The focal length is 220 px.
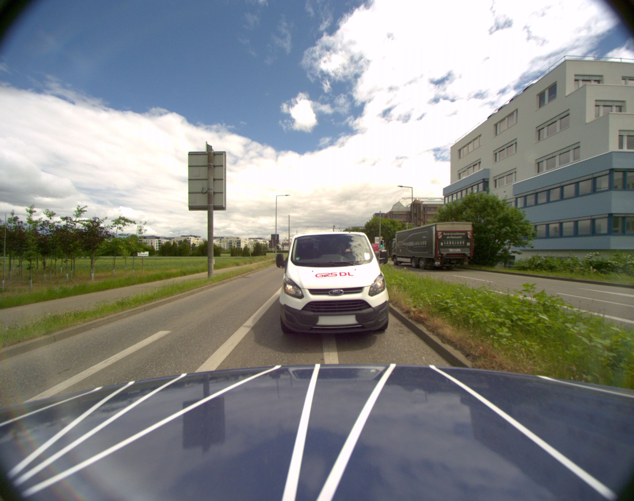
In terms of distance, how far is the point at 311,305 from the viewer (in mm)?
3294

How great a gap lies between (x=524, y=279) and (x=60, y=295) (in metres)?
23.4

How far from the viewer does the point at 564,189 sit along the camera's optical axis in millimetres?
21785

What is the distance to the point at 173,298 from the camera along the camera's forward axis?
25.2 ft

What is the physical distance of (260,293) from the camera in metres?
9.07

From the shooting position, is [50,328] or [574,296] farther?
[574,296]

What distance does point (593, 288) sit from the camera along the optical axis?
354 inches

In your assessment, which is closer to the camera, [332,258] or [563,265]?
[332,258]

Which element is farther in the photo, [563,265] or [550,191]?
[550,191]

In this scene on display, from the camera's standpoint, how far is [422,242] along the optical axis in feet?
56.3

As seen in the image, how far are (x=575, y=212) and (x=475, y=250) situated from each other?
50.9 feet

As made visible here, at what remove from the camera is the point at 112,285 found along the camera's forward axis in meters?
13.5

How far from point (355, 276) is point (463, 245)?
45.1ft

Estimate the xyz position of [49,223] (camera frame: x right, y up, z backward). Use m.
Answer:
(-20.64, 2.22, -17.11)

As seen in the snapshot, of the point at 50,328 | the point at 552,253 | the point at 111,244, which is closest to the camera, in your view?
the point at 50,328

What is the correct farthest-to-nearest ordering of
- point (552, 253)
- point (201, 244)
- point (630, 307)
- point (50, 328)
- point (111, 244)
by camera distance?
point (201, 244)
point (552, 253)
point (111, 244)
point (630, 307)
point (50, 328)

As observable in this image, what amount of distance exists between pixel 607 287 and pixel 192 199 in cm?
1980

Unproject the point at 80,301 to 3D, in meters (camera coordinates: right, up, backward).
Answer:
(-11.09, -2.24, -10.36)

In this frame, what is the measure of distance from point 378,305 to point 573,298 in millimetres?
8316

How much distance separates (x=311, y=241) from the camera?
4.81 m

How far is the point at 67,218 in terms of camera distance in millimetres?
16769

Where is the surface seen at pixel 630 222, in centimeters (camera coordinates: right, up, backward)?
(3022, 293, -2157)

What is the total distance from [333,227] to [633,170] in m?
33.1
